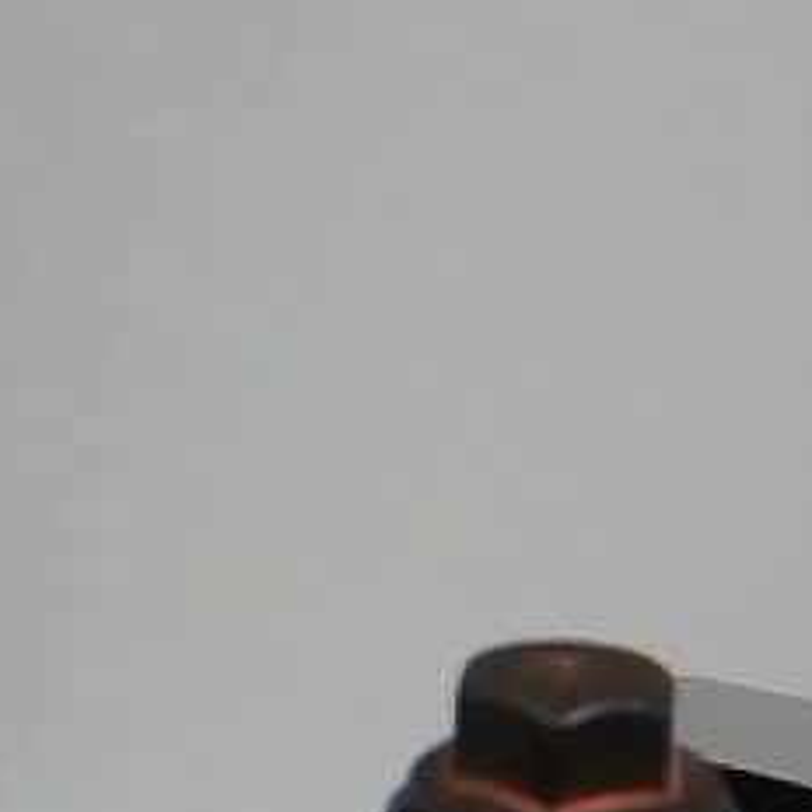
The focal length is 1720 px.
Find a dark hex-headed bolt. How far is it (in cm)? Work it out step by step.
Pixel: (565, 719)
Opposite edges: (455, 722), (671, 733)
Size in the image = sqrt((671 - 455)**2 + (733 - 722)**2) = 216 px
Real size ~ 1.3 cm
Depth = focal length * real size / size in the image = 1720 * 1.3 / 216 = 10.4 cm
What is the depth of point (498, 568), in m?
0.707
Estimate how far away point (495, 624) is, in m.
0.713
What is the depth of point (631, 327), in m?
0.671
